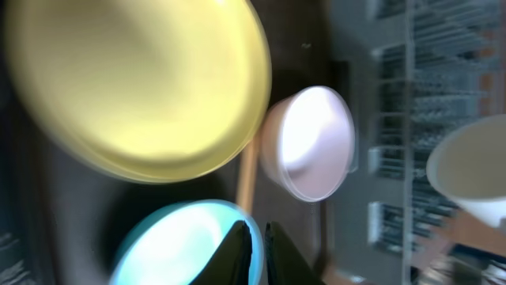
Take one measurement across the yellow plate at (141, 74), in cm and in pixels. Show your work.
Actual size: about 18.9 cm
Opposite edges: (19, 91), (269, 91)
Size in the image = 269 - 19 = 250 px
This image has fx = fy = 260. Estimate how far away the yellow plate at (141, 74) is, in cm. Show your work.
Depth = focal length * actual size / size in the image = 260 * 18.9 / 250 = 19.7 cm
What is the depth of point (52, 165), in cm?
17.2
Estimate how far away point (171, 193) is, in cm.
22.5
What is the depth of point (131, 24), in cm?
19.6
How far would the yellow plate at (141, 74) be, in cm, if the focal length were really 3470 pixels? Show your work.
Depth = focal length * actual size / size in the image = 3470 * 18.9 / 250 = 262.3 cm
